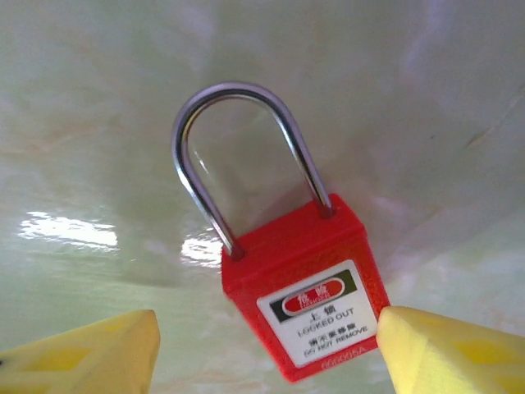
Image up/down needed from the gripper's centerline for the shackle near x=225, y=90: up
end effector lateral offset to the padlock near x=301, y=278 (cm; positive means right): +0.8
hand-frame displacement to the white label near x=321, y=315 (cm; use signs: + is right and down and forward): [+1.4, -0.4, -0.2]
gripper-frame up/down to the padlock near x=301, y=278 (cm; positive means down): -1.8
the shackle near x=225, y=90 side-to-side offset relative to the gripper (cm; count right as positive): -1.1
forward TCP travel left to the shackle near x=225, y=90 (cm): 1.1
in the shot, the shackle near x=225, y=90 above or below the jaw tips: above
